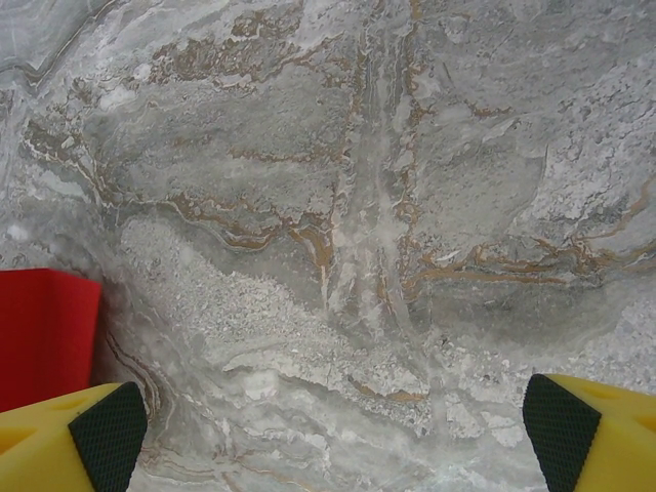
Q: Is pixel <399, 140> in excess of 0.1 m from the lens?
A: yes
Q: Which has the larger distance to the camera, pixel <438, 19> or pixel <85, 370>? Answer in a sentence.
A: My answer is pixel <85, 370>.
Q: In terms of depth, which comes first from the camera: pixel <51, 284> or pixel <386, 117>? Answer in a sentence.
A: Pixel <386, 117> sits closer.
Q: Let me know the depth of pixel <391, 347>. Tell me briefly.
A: Roughly 0.190 m from the viewpoint.
